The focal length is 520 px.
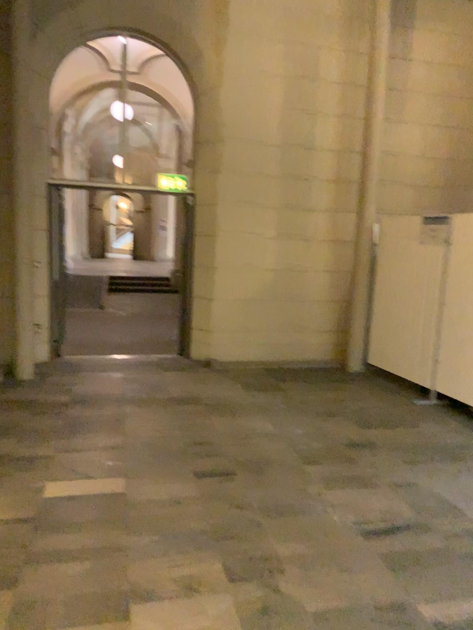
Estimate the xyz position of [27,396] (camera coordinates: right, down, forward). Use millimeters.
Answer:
(-1976, 836, 4945)

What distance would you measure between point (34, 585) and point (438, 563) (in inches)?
78.0

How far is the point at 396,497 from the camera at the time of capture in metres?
3.36

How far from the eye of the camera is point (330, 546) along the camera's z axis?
2.79 metres

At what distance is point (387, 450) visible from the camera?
4105mm

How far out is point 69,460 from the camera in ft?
12.0

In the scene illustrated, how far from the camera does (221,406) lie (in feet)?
16.2

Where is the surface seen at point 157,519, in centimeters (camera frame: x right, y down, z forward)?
(-44, 120, 296)

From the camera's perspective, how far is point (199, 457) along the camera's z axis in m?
3.82

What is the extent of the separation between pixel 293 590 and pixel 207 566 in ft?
1.43

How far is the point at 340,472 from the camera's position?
12.1 ft

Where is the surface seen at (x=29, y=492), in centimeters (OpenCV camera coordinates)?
(-126, 113, 320)

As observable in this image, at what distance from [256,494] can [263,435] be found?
997 mm

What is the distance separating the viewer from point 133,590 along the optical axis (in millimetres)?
2359

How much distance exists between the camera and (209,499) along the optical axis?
10.6ft
